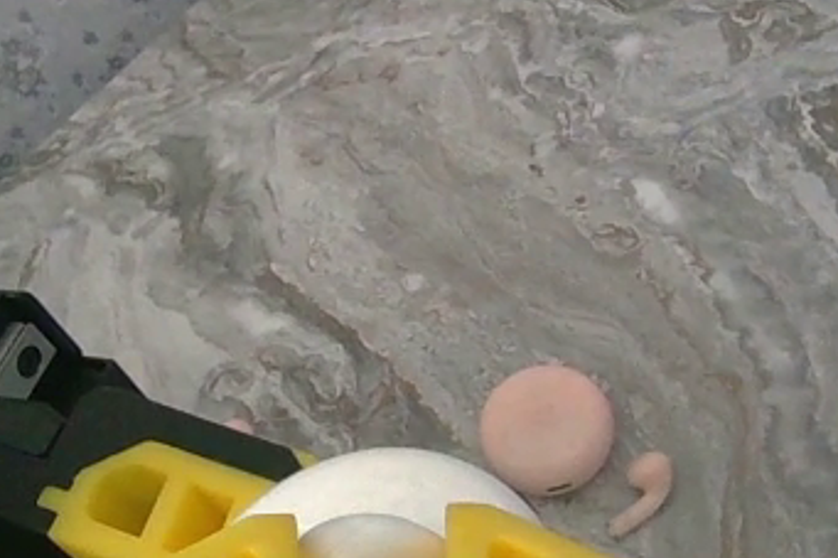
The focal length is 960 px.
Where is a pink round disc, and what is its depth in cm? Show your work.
Location: (546, 426)
Edges: (482, 430), (613, 430)
Apparent size = 613 - 482 = 131 px
Actual size ~ 4.7 cm
Distance = focal length * actual size / apparent size = 960 * 4.7 / 131 = 34.4 cm
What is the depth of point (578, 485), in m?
0.338
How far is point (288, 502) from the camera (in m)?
0.122
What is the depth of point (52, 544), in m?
0.145
